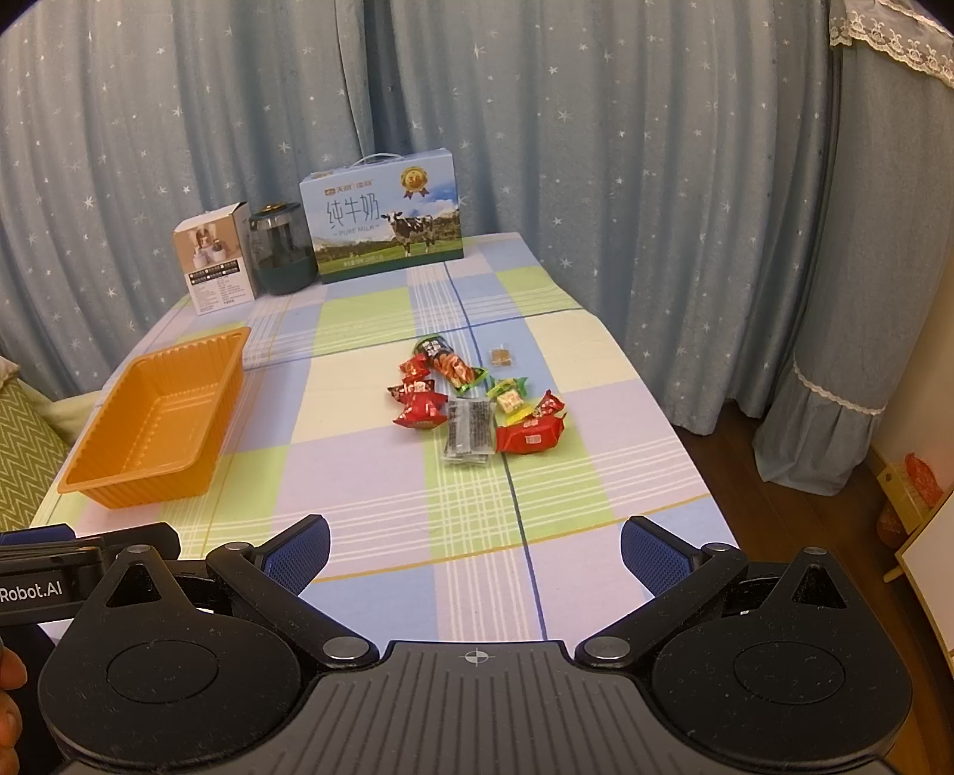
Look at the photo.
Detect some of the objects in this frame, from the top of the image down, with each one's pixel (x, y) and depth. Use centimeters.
- blue milk carton box: [389, 213], 74.0 cm
- brown white cardboard box: [212, 248], 69.9 cm
- dark green glass jar: [284, 262], 75.0 cm
- red snack packet: [415, 368], 51.5 cm
- red snack packet: [401, 393], 48.5 cm
- red snack packet: [549, 404], 43.8 cm
- red snack packet: [421, 411], 43.5 cm
- orange plastic basket: [158, 434], 48.8 cm
- red snack packet: [533, 434], 40.1 cm
- clear plastic packet: [471, 437], 41.0 cm

